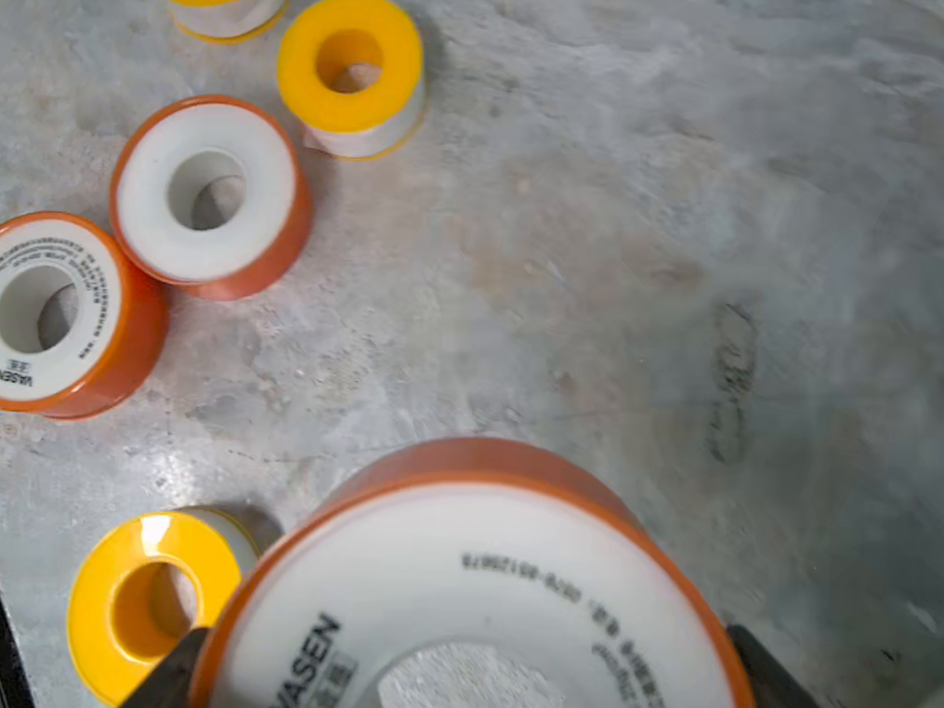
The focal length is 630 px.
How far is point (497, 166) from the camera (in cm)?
26.0
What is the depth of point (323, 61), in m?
0.255
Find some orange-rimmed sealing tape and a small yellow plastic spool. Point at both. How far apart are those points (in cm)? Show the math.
Orange-rimmed sealing tape: at (210, 201), depth ≈ 26.5 cm
Small yellow plastic spool: at (352, 45), depth ≈ 25.6 cm
Offset in the image plane ≈ 8.5 cm
Depth offset = 26.5 − 25.6 = 0.9 cm
Straight-line distance = √(offset in the image plane² + depth offset²) = √(8.5² + 0.9²) = 8.5 cm
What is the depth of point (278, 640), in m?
0.079
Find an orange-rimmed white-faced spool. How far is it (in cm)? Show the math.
Position in the image: (470, 541)
Edges: (201, 653), (735, 653)
Size in pixels = 735 − 201 = 534 px
True size ≈ 6.6 cm
Distance = focal length × true size / size in pixels = 630 × 6.6 / 534 = 7.8 cm
